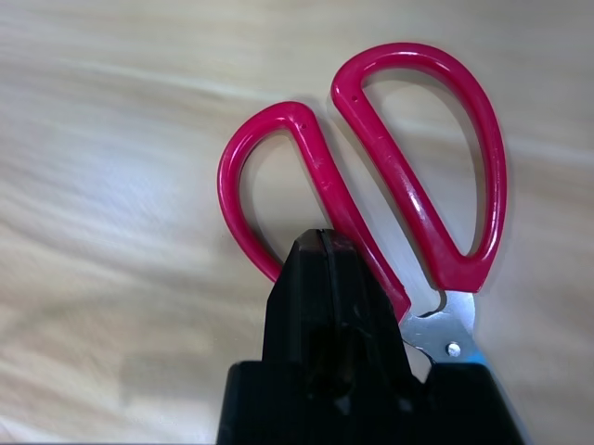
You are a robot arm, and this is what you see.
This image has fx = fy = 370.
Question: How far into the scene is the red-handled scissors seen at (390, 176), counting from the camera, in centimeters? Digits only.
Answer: 11.4

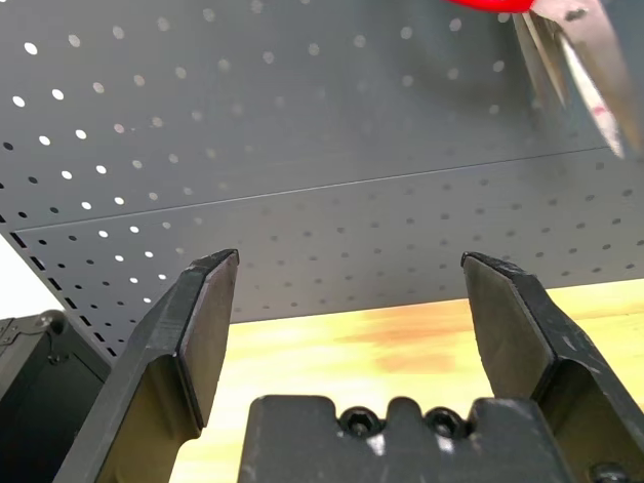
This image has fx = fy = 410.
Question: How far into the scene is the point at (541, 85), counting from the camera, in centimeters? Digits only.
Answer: 21.5

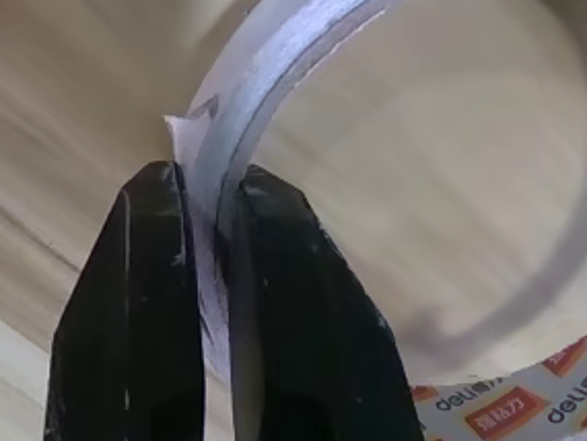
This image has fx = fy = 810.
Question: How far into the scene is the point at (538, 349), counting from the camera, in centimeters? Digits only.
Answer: 16.6

